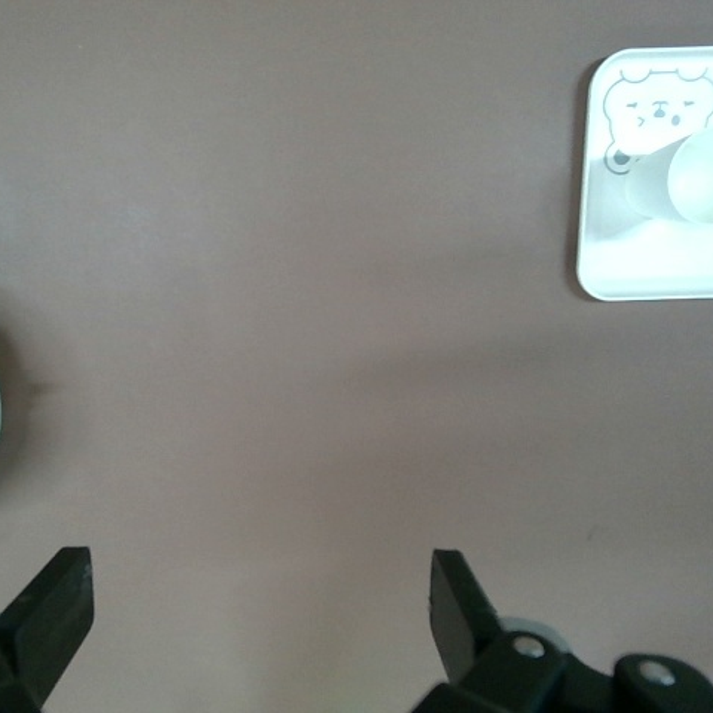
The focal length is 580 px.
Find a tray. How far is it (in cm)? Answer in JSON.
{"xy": [654, 97], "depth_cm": 51.6}
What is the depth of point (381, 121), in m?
0.524
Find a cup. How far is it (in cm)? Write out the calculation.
Pixel: (703, 178)
Edges: (696, 132), (696, 223)
Size in the image = 223 - 132 = 91 px
True size ~ 7.0 cm
Depth = focal length * true size / size in the image = 580 * 7.0 / 91 = 44.6 cm
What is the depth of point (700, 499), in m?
0.599
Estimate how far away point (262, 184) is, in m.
0.536
